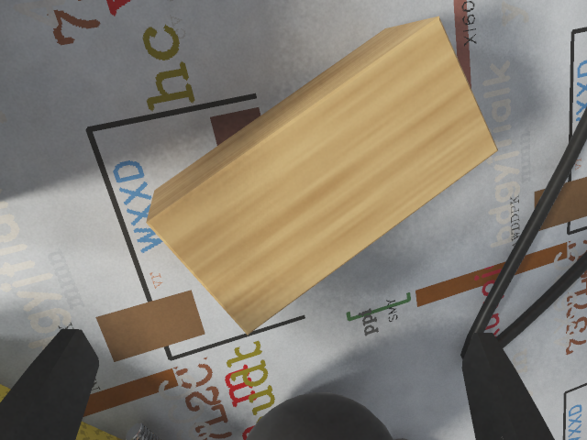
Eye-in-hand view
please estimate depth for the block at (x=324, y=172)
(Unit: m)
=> approx. 0.130m
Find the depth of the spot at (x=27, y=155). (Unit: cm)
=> approx. 14.8cm
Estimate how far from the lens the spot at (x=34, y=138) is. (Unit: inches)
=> approx. 5.8in
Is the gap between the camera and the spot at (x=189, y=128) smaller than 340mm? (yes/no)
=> yes
